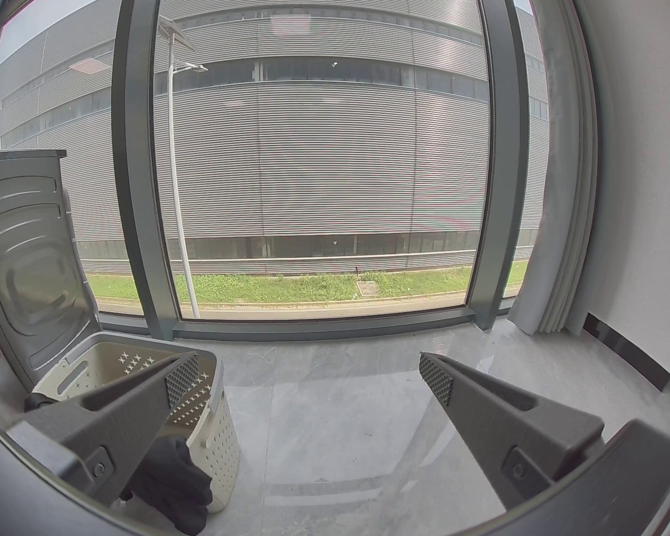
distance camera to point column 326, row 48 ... 63 centimeters
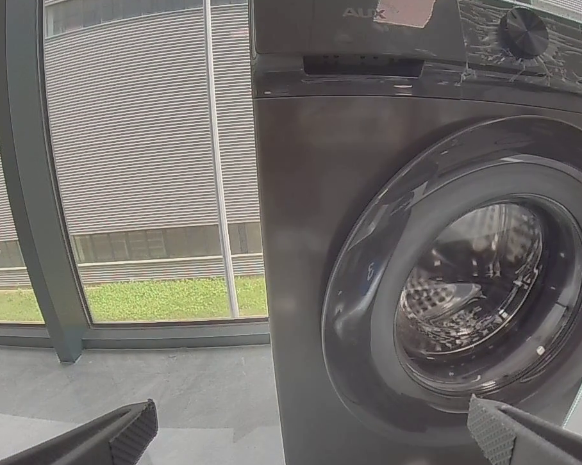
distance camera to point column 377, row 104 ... 31 centimeters
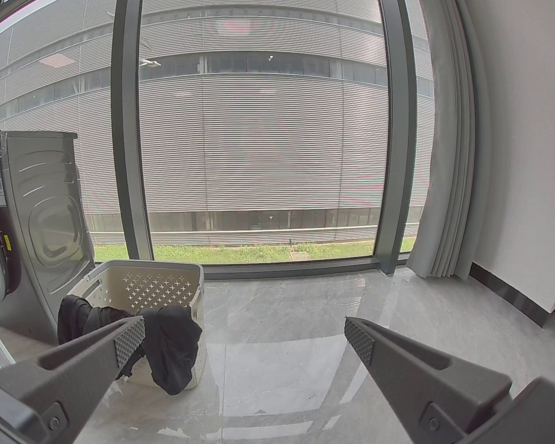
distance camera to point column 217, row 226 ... 116 centimeters
